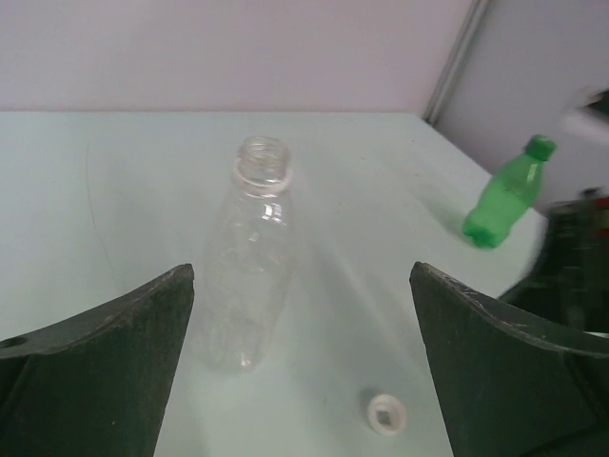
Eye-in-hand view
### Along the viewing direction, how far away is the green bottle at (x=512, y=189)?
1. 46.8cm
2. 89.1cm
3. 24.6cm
1. 46.8cm

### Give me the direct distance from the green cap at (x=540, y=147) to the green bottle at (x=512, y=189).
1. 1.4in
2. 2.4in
2. 2.4in

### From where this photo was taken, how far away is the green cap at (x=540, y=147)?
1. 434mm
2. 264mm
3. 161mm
1. 434mm

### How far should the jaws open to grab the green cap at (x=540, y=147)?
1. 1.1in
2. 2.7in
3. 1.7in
1. 1.1in

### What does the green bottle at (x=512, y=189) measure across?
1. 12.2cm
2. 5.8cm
2. 5.8cm

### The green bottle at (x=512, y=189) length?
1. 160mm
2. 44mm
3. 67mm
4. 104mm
1. 160mm

